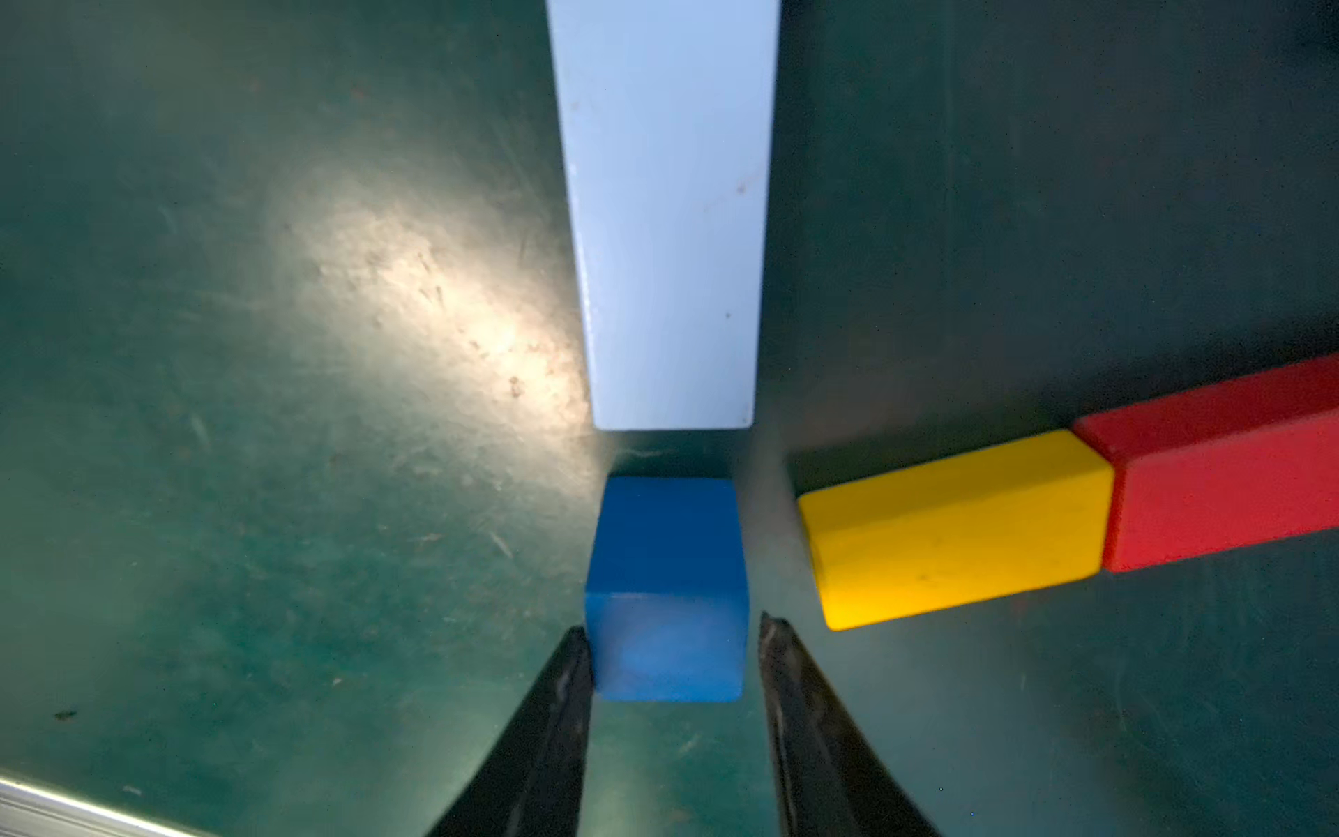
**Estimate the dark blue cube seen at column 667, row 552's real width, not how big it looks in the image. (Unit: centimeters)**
2.8 cm

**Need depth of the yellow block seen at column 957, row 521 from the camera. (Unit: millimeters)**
94 mm

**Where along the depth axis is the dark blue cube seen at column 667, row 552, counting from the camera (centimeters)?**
8.7 cm

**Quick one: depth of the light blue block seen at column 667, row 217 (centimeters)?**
6.9 cm

